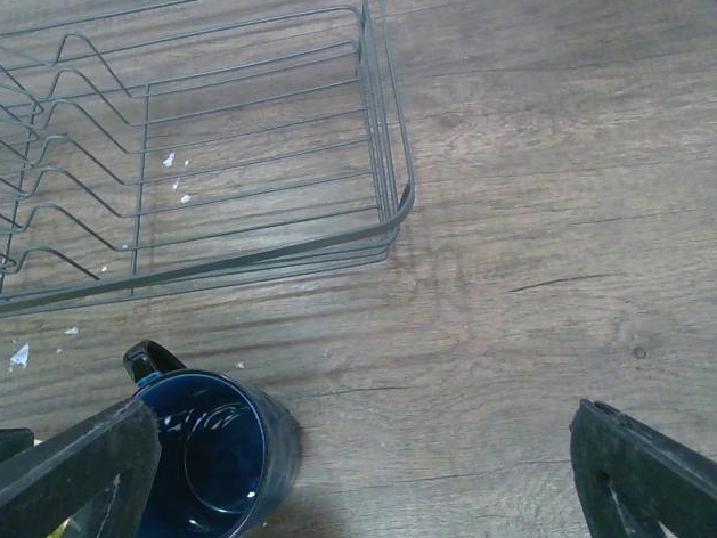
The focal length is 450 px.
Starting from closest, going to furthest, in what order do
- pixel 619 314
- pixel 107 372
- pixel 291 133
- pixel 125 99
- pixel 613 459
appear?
pixel 613 459 < pixel 619 314 < pixel 107 372 < pixel 291 133 < pixel 125 99

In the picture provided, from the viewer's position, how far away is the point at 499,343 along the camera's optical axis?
30.5 cm

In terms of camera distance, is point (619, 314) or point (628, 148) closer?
point (619, 314)

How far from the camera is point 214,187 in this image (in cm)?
37.4

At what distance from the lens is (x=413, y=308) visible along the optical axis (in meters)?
0.320

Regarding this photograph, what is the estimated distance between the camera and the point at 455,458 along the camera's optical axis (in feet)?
0.928

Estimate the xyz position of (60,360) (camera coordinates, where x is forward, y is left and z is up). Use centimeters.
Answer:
(33.5, 22.7, -7.0)

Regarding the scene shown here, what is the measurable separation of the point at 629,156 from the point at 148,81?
43.2 centimetres

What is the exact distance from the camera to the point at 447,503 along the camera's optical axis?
27.5cm

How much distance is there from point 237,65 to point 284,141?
10.3 centimetres

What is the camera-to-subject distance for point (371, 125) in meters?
0.379

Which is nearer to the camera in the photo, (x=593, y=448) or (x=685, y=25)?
(x=593, y=448)

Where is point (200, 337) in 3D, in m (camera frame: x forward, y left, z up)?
(0.329, 0.118, -0.051)

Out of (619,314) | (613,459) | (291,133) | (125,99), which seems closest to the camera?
(613,459)

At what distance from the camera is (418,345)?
0.310 metres

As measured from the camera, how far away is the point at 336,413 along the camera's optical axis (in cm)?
30.1

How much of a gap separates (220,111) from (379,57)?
0.502 feet

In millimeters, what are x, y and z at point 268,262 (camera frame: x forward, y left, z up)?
(344, 70, 5)

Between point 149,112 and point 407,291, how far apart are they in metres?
0.296

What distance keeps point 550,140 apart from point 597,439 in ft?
1.056

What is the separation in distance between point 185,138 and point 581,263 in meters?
0.345

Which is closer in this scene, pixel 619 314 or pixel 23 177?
pixel 619 314

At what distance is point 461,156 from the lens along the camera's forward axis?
0.359 meters
